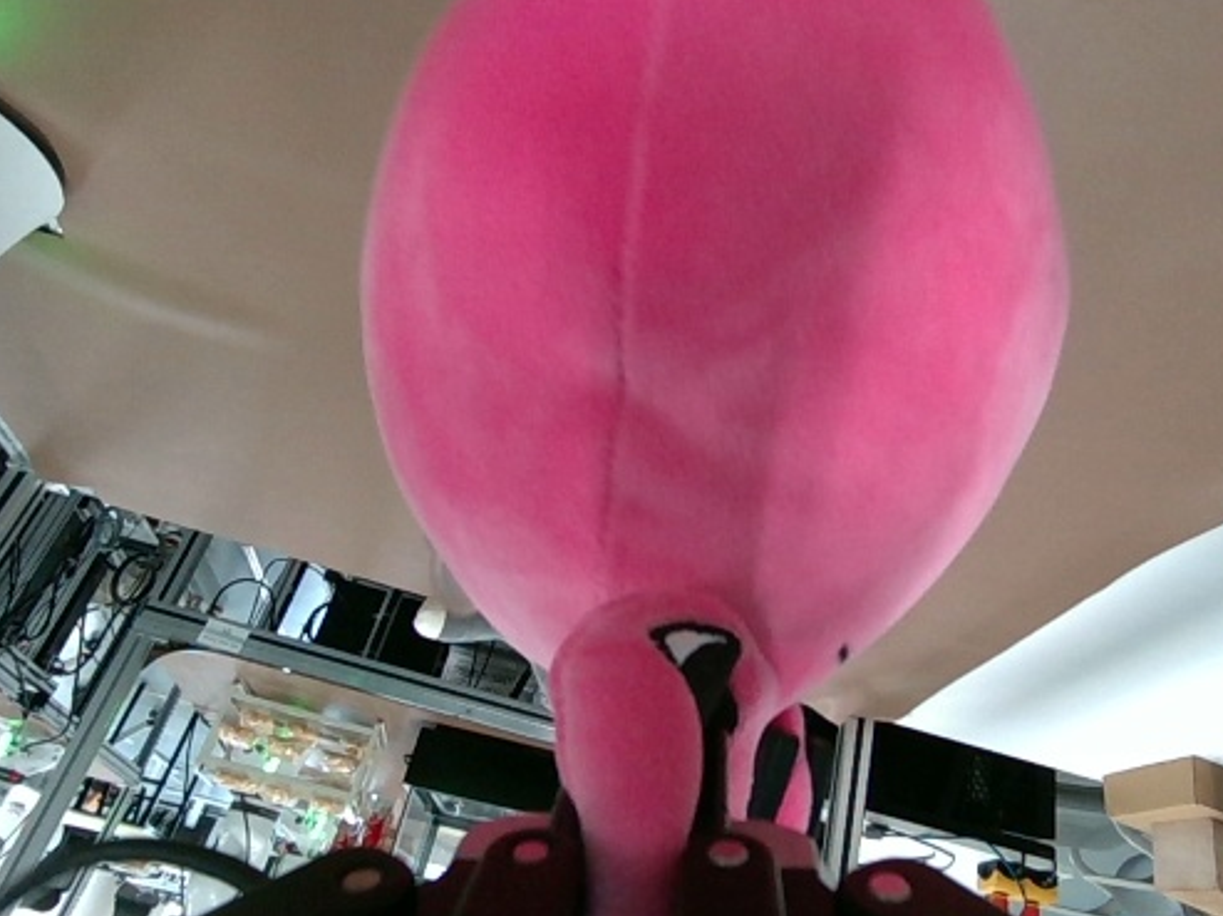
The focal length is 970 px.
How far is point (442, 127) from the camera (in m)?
0.16
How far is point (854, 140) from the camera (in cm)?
15.5
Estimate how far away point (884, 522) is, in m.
0.16
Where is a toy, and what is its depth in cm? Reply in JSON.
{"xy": [708, 274], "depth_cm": 15.1}
